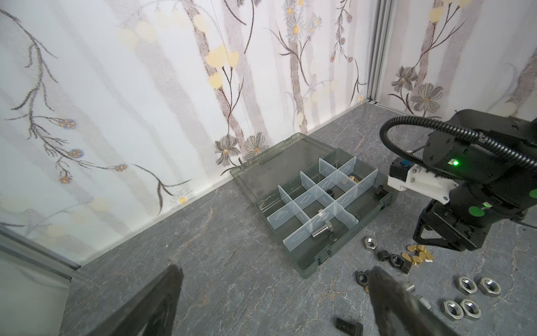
> whats the distance to the silver screw located at (320, 229) from the gripper fingers
[a] 35 centimeters
[b] 82 centimeters
[c] 23 centimeters
[d] 54 centimeters
[a] 35 centimeters
